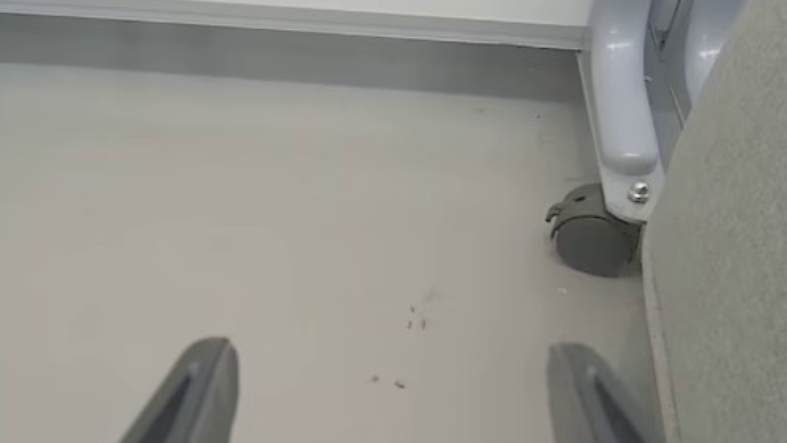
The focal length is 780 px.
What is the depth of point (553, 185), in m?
0.591
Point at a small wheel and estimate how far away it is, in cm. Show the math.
Location: (593, 239)
Opposite edges: (561, 203), (625, 269)
Size in pixels = √((625 − 561)² + (269 − 203)²) = 92 px
Physical size ≈ 6.2 cm
Distance from the camera = focal length × physical size ÷ size in pixels = 780 × 6.2 ÷ 92 = 52.6 cm
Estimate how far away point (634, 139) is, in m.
0.518
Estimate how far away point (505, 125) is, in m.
0.640
